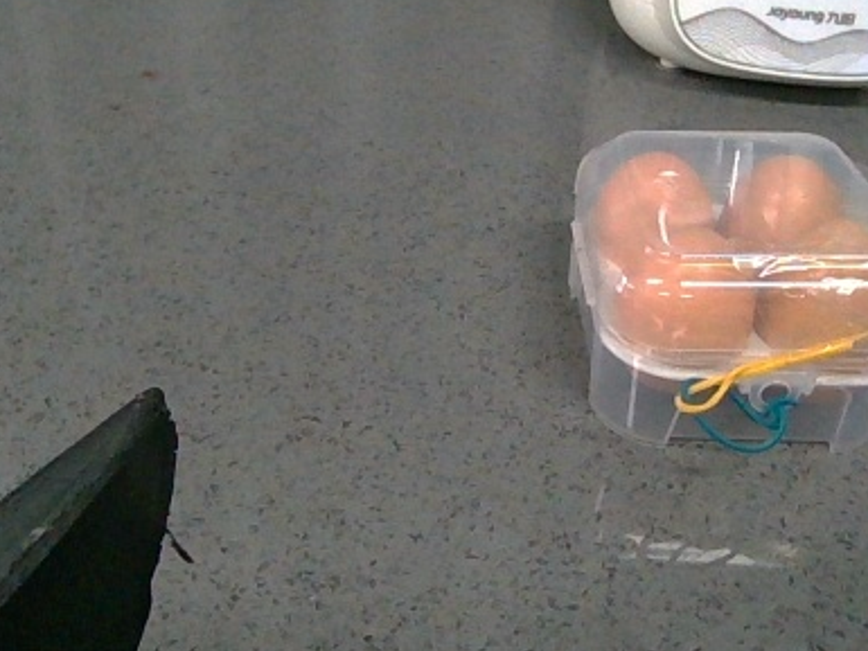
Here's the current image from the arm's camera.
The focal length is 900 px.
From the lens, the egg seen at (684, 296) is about 10in away.
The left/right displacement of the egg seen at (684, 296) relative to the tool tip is 2in to the right.
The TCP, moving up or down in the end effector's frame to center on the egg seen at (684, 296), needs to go 3in down.
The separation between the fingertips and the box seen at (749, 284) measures 7in.
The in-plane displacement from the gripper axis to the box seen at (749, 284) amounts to 3in to the right and 3in down.
